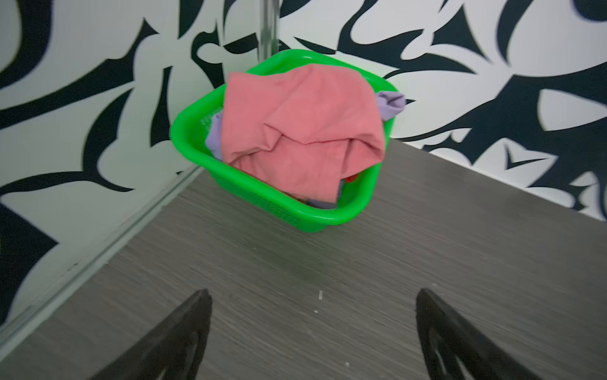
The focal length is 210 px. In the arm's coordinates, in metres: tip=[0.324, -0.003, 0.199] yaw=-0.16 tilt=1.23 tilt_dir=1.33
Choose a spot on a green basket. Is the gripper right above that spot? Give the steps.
Green basket: pixel (183, 131)
Going straight down, the gripper lands at: (271, 359)
Error right in the image ≈ -0.141 m
Error up in the image ≈ 0.202 m
Image right, in the arm's axes = (cos(yaw), sin(yaw)) = (cos(-0.16), sin(-0.16)) = (0.987, -0.159)
Image up, in the arm's axes = (-sin(yaw), cos(yaw)) = (0.159, 0.987)
Move = error right × image right + error up × image up = -0.141 × (0.987, -0.159) + 0.202 × (0.159, 0.987) = (-0.107, 0.222) m
Goal = tip + move = (0.324, -0.003) + (-0.107, 0.222) = (0.217, 0.219) m
Distance to move = √((-0.107)² + 0.222²) = 0.246 m
Lined up (within 0.02 m)? 0.246 ≥ 0.02, so no
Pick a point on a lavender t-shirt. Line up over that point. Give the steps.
Lavender t-shirt: pixel (390, 104)
Going straight down, the gripper lands at: (271, 359)
Error right in the image ≈ 0.158 m
Error up in the image ≈ 0.315 m
Image right, in the arm's axes = (cos(yaw), sin(yaw)) = (cos(-0.16), sin(-0.16)) = (0.987, -0.159)
Image up, in the arm's axes = (-sin(yaw), cos(yaw)) = (0.159, 0.987)
Move = error right × image right + error up × image up = 0.158 × (0.987, -0.159) + 0.315 × (0.159, 0.987) = (0.206, 0.286) m
Goal = tip + move = (0.324, -0.003) + (0.206, 0.286) = (0.530, 0.283) m
Distance to move = √(0.206² + 0.286²) = 0.352 m
Lined up before moving (within 0.02 m)? 0.352 ≥ 0.02, so no
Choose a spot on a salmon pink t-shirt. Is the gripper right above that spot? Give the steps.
Salmon pink t-shirt: pixel (302, 131)
Going straight down, the gripper lands at: (271, 359)
Error right in the image ≈ 0.005 m
Error up in the image ≈ 0.196 m
Image right, in the arm's axes = (cos(yaw), sin(yaw)) = (cos(-0.16), sin(-0.16)) = (0.987, -0.159)
Image up, in the arm's axes = (-sin(yaw), cos(yaw)) = (0.159, 0.987)
Move = error right × image right + error up × image up = 0.005 × (0.987, -0.159) + 0.196 × (0.159, 0.987) = (0.036, 0.193) m
Goal = tip + move = (0.324, -0.003) + (0.036, 0.193) = (0.360, 0.190) m
Distance to move = √(0.036² + 0.193²) = 0.196 m
Lined up (within 0.02 m)? 0.196 ≥ 0.02, so no
